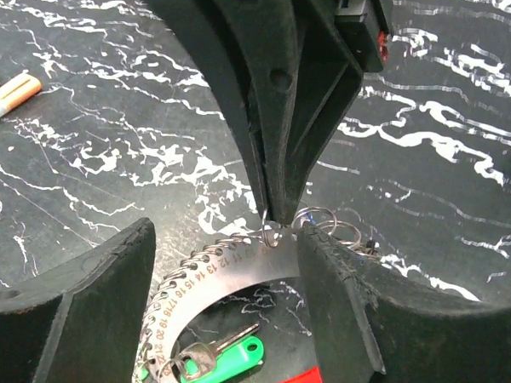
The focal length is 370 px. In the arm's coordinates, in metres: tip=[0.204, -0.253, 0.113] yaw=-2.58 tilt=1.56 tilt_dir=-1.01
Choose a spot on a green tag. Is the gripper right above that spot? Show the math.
Green tag: pixel (241, 357)
Where the gripper would land: (233, 278)
Gap right in the image ≈ 0.001 m
Gap up in the image ≈ -0.028 m
Image right, in the arm's axes = (cos(yaw), sin(yaw)) = (cos(-2.58), sin(-2.58)) = (-0.846, -0.533)
Image up, in the arm's axes = (-sin(yaw), cos(yaw)) = (0.533, -0.846)
Move = gap right * image right + gap up * image up = 0.001 * (-0.846, -0.533) + (-0.028) * (0.533, -0.846) = (-0.016, 0.023) m
New position = tip + move = (0.204, -0.253) + (-0.016, 0.023) = (0.188, -0.230) m
Distance to move = sqrt((-0.016)^2 + 0.023^2) = 0.028 m
Lined up (within 0.02 m)? 0.028 >= 0.02, so no
